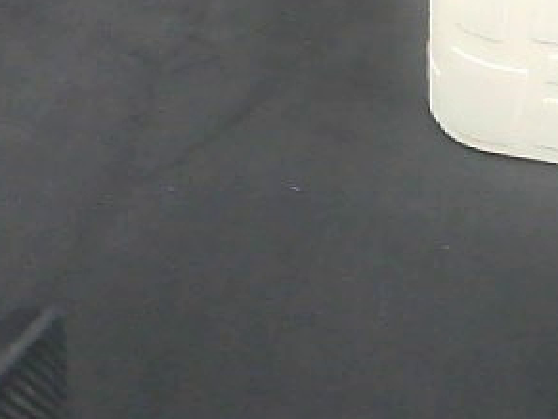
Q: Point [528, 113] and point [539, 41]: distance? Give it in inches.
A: 1.9 inches
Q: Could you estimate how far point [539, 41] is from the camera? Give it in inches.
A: 14.5 inches
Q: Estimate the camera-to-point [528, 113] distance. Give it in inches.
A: 16.2 inches
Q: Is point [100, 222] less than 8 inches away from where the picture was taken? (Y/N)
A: N
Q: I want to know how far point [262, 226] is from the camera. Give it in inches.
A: 16.9 inches
